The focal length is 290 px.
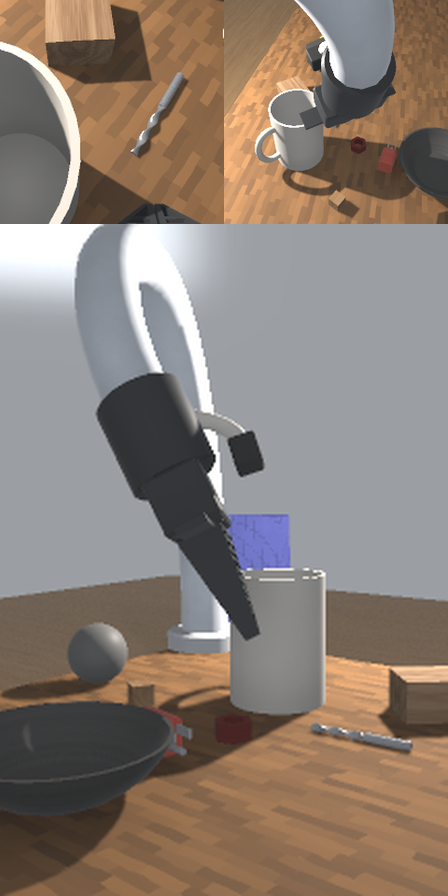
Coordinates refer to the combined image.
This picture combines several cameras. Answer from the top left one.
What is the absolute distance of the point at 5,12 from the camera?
23.4cm

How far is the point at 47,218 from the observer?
17.6cm

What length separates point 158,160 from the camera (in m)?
0.203

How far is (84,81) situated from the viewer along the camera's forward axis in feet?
0.716

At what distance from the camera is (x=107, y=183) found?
19.2 cm
